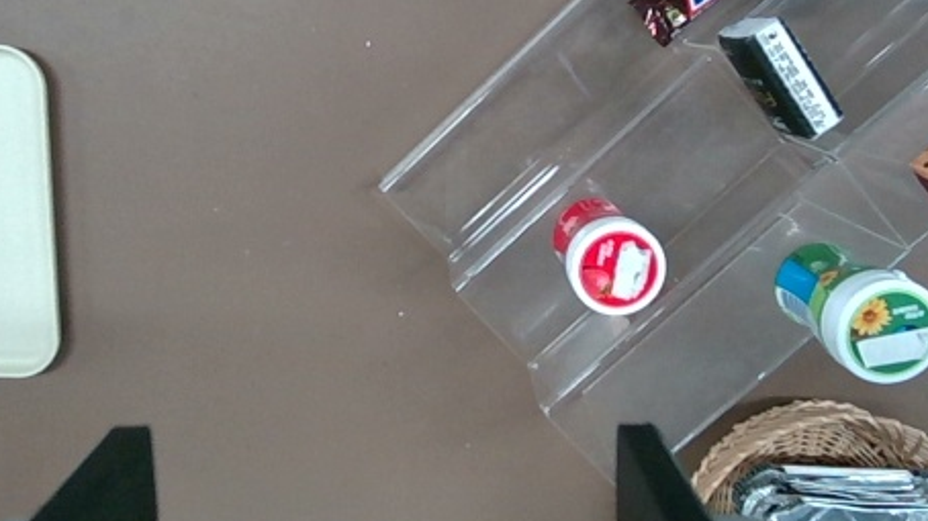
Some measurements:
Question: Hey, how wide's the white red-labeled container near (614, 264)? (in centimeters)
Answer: approximately 4.8 centimetres

